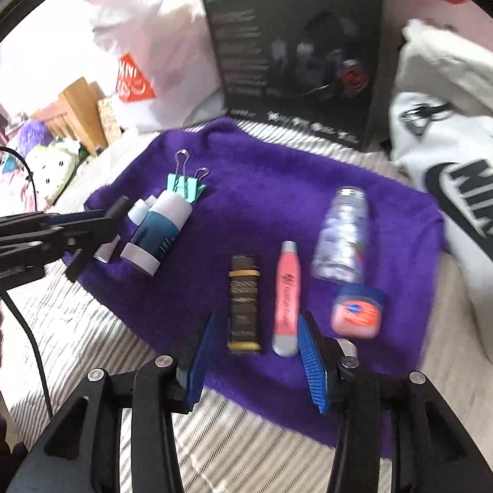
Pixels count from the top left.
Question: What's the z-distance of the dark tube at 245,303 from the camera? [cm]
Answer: 16.8 cm

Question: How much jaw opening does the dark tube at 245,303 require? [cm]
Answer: 2.2 cm

